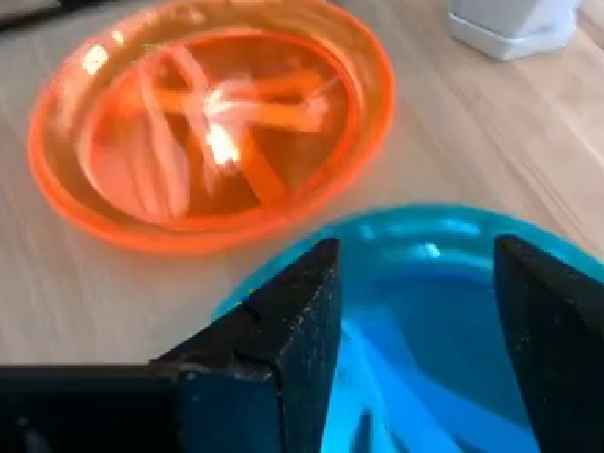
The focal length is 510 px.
The real width of the orange plate at (209, 123) is roughly 156 millimetres.
In this image, the depth of the blue plate at (427, 387) is roughly 162 millimetres.
In this image, the depth of the orange plate at (209, 123) is roughly 235 millimetres.
